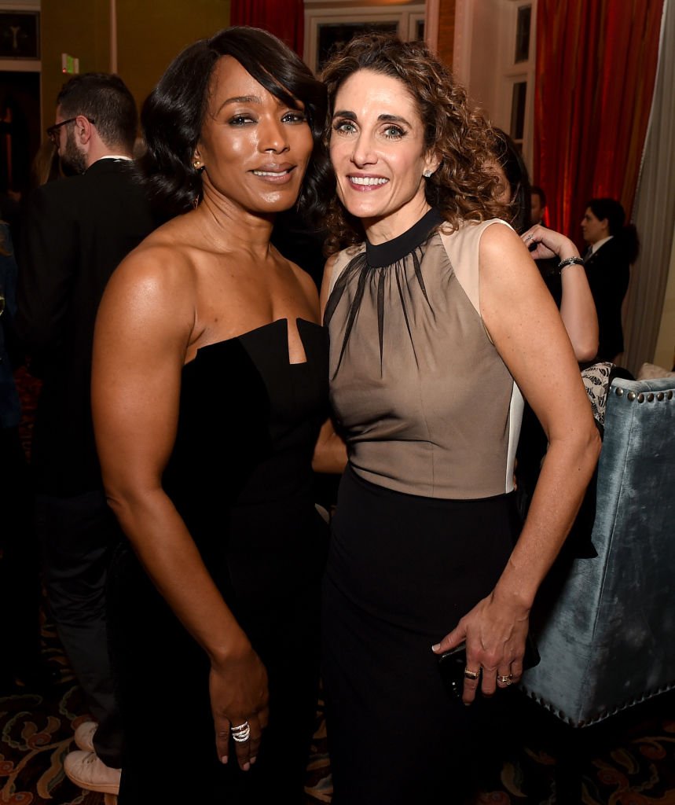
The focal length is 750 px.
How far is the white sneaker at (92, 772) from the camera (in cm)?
214.6
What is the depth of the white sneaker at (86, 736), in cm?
227.5
